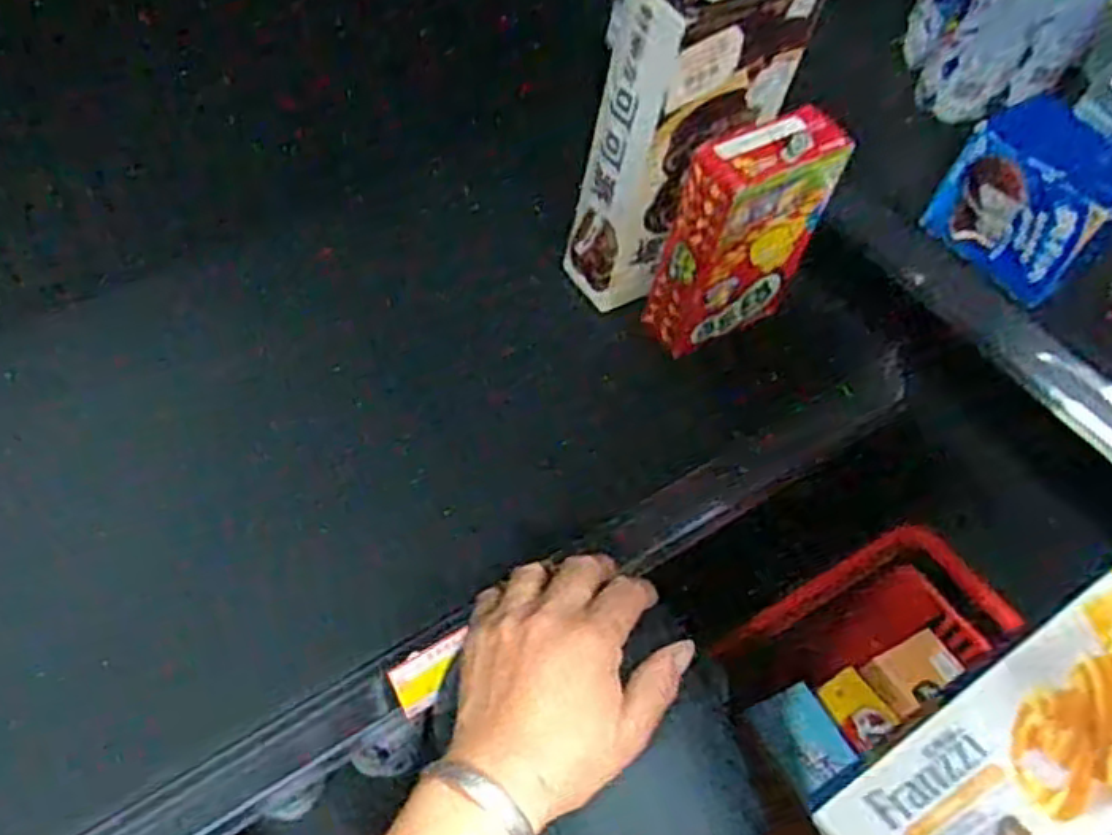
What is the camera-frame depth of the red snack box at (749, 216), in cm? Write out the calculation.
Edge pixels: (802, 106), (680, 356)
True size across the line of sight: about 18.6 cm
Apparent size = sqrt((802 - 680)^2 + (356 - 106)^2) = 278 px
Focal length: about 950 px
Depth = focal length * true size / apparent size = 950 * 18.6 / 278 = 63.6 cm
